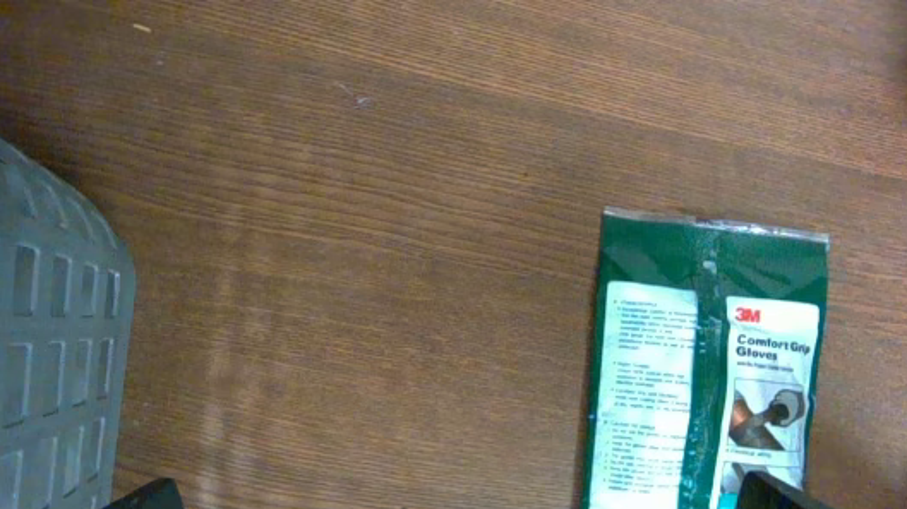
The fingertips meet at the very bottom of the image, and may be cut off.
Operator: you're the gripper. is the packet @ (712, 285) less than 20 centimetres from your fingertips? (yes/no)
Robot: No.
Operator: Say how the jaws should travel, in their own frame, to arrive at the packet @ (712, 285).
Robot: Right: 14.7 centimetres, down: 5.9 centimetres, forward: 23.1 centimetres.
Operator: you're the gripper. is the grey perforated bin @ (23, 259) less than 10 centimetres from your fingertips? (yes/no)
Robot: No.
